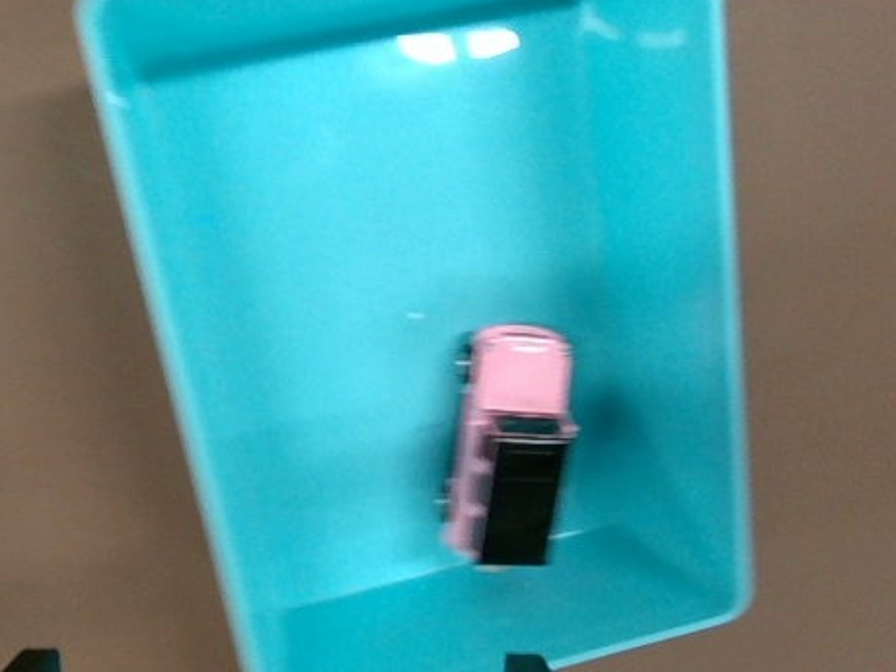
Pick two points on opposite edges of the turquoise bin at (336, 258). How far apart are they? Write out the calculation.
Physical size ≈ 24.2 cm
Edges: (166, 367), (733, 229)
Size in pixels = √((733 − 166)² + (367 − 229)²) = 584 px
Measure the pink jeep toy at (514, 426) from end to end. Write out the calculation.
Physical size ≈ 12.8 cm
Edges: (499, 568), (526, 326)
Size in pixels = √((526 − 499)² + (568 − 326)²) = 244 px
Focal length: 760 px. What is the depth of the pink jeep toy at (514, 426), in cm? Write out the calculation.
Distance from the camera = focal length × physical size / size in pixels = 760 × 12.8 / 244 = 39.9 cm
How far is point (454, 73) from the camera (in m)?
0.372
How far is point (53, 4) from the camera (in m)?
0.341
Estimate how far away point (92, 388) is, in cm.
38.5
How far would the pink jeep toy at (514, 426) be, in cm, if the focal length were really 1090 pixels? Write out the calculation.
Distance from the camera = focal length × physical size / size in pixels = 1090 × 12.8 / 244 = 57.2 cm
